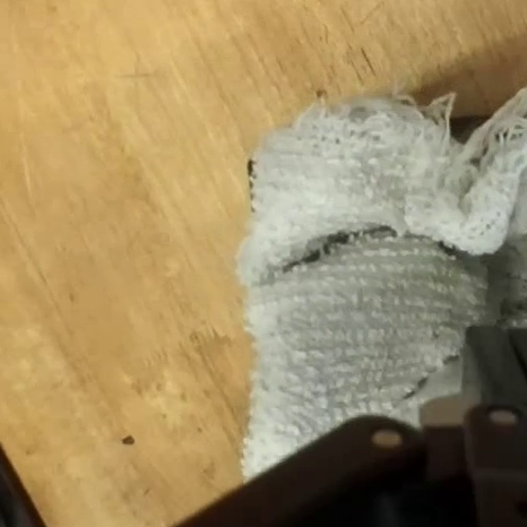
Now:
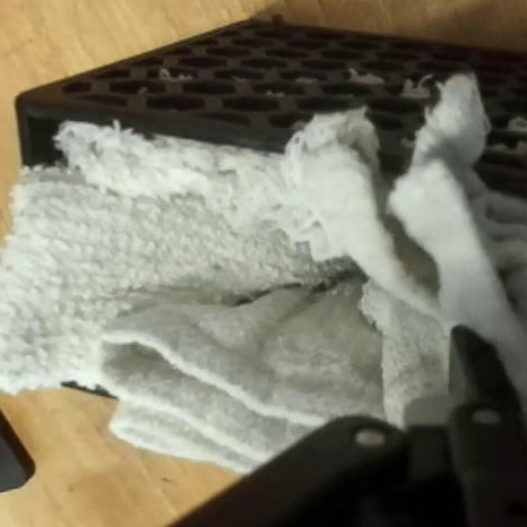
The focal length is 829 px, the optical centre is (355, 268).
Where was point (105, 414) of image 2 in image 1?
[133, 478]
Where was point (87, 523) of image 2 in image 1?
out of view
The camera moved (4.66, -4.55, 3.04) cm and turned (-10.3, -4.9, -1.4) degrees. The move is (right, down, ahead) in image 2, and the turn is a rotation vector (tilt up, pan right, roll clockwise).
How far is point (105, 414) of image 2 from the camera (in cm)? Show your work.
In image 1: (133, 478)
Lens distortion: small
Without the rotation = (133, 478) rotated by (10.3, 4.9, 1.4) degrees = (210, 318)
Parallax in x = 210 - 105 = 105 px
Pixels from centre = 210 - 355 = -145 px
Depth = (focal length · move right - pixels from centre · move ahead) / parallax = (829 · 4.66 - (-145) · 3.04) / 105 = (3863.14 - (-440.8)) / 105 = 4303.94 / 105 = 41.0 cm
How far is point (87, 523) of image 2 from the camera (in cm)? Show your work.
In image 1: out of view, so can't triangulate
Depth ≈ 45.0 cm
